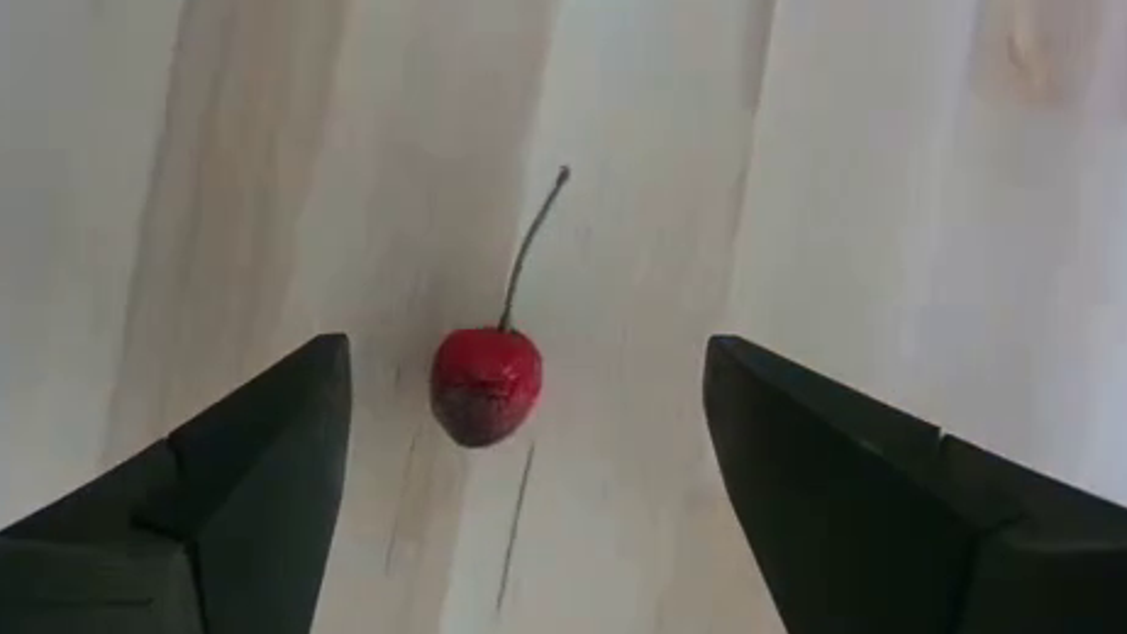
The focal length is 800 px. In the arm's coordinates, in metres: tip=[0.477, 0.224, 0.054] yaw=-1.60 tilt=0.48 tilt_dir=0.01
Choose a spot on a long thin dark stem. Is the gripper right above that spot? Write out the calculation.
Long thin dark stem: pixel (562, 176)
Where the gripper would land: (532, 357)
Error right in the image ≈ 0.007 m
Error up in the image ≈ 0.037 m
Image right, in the arm's axes = (cos(yaw), sin(yaw)) = (cos(-1.60), sin(-1.60)) = (-0.029, -1.000)
Image up, in the arm's axes = (-sin(yaw), cos(yaw)) = (1.000, -0.029)
Move = error right × image right + error up × image up = 0.007 × (-0.029, -1.000) + 0.037 × (1.000, -0.029) = (0.037, -0.008) m
Goal = tip + move = (0.477, 0.224) + (0.037, -0.008) = (0.514, 0.216) m
Length of the move = √(0.037² + (-0.008)²) = 0.038 m
Lined up (within 0.02 m)? 0.038 ≥ 0.02, so no
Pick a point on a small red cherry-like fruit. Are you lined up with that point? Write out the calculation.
Small red cherry-like fruit: pixel (486, 374)
Where the gripper would land: (532, 357)
Error right in the image ≈ -0.009 m
Error up in the image ≈ -0.003 m
Image right, in the arm's axes = (cos(yaw), sin(yaw)) = (cos(-1.60), sin(-1.60)) = (-0.029, -1.000)
Image up, in the arm's axes = (-sin(yaw), cos(yaw)) = (1.000, -0.029)
Move = error right × image right + error up × image up = -0.009 × (-0.029, -1.000) + (-0.003) × (1.000, -0.029) = (-0.003, 0.009) m
Goal = tip + move = (0.477, 0.224) + (-0.003, 0.009) = (0.474, 0.233) m
Length of the move = √((-0.003)² + 0.009²) = 0.009 m
Lined up (within 0.02 m)? 0.009 < 0.02, so yes
